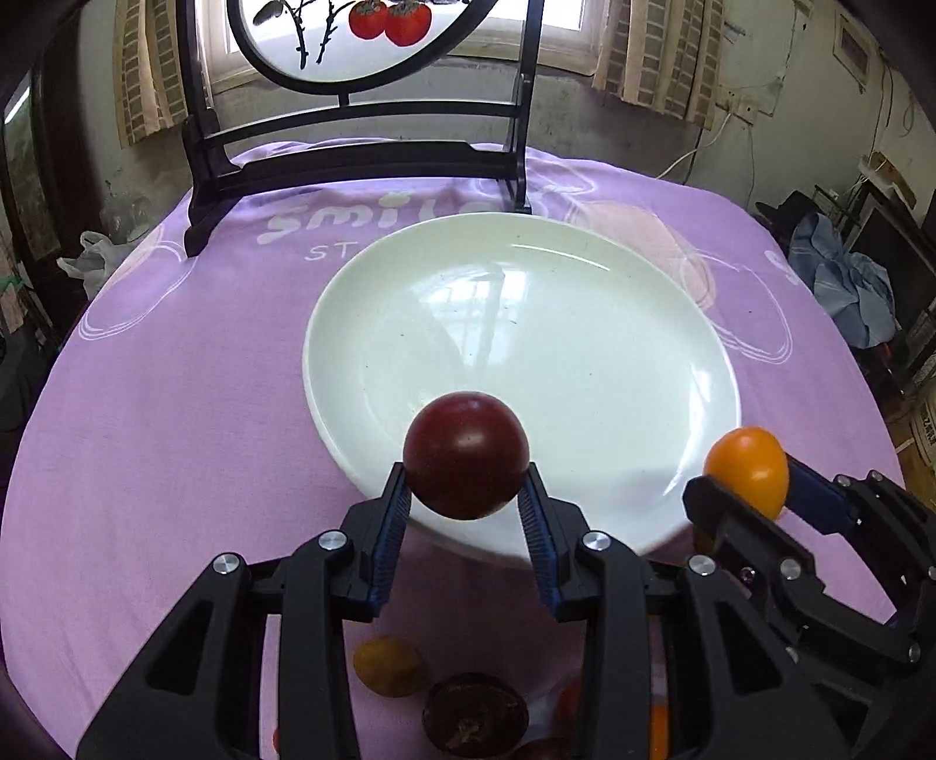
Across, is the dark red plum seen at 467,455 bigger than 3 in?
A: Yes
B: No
B: No
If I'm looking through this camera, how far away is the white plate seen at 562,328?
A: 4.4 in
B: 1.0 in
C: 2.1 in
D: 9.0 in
D: 9.0 in
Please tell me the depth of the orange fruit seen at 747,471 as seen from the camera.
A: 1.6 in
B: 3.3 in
B: 3.3 in
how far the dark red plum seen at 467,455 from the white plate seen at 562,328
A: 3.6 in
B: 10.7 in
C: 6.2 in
C: 6.2 in
